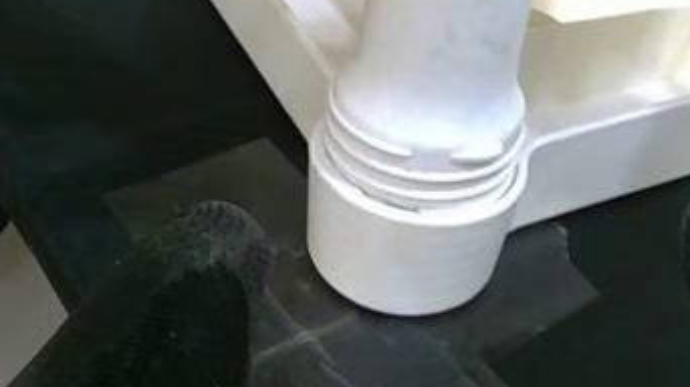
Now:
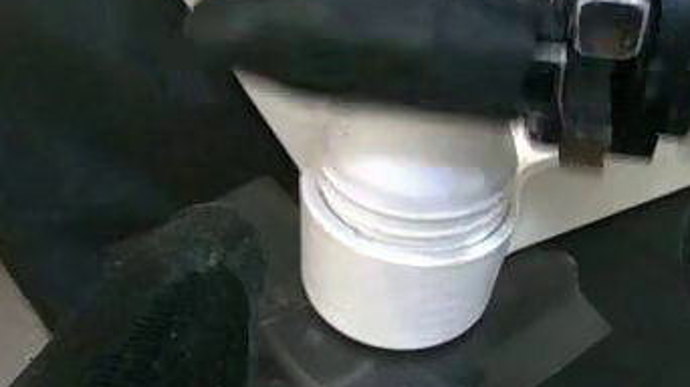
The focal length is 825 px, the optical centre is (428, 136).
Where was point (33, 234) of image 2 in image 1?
[39, 189]
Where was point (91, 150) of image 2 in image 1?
[101, 113]
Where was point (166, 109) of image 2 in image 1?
[176, 79]
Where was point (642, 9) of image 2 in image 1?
moved
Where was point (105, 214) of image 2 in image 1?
[111, 173]
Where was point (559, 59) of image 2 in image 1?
moved
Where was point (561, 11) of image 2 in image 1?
moved
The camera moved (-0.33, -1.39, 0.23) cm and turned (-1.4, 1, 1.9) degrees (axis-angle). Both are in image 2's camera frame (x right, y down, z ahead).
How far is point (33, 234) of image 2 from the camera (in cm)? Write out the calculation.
Same point in image 1: (39, 189)
Lens distortion: small
With the camera's turn undone = (39, 189) rotated by (1.4, -1, -1.9) degrees = (23, 182)
Disparity in y = 182 - 234 = -52 px
Pixels from centre = 182 - 136 = 46 px
Depth = (focal length * move down - pixels from centre * move ahead) / disparity = (825 * (-1.39) - 46 * 0.23) / (-52) = (-1146.75 - 10.58) / (-52) = -1157.33 / (-52) = 22.3 cm
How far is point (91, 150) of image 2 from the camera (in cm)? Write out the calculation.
Same point in image 1: (101, 113)
Lens distortion: small
With the camera's turn undone = (101, 113) rotated by (1.4, -1, -1.9) degrees = (83, 104)
Disparity in y = 104 - 150 = -46 px
Pixels from centre = 104 - 136 = -32 px
Depth = (focal length * move down - pixels from centre * move ahead) / disparity = (825 * (-1.39) - (-32) * 0.23) / (-46) = (-1146.75 - (-7.36)) / (-46) = -1139.39 / (-46) = 24.8 cm
